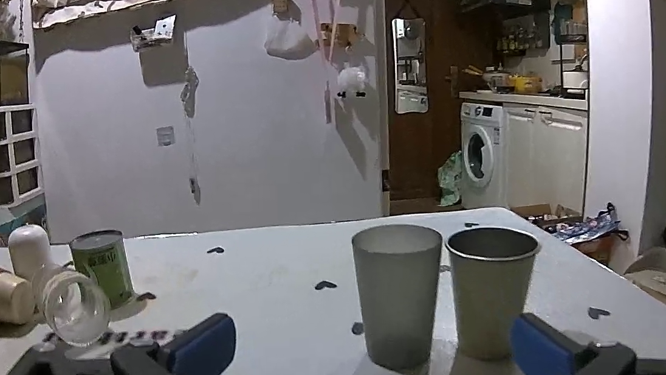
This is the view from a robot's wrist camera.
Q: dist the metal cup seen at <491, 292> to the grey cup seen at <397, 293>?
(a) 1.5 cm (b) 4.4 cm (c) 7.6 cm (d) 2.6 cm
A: (c) 7.6 cm
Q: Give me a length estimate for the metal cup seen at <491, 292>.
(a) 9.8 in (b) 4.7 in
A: (b) 4.7 in
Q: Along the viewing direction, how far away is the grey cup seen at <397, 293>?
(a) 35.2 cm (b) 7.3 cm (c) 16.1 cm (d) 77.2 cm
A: (a) 35.2 cm
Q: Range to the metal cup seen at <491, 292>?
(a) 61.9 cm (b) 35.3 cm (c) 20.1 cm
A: (b) 35.3 cm
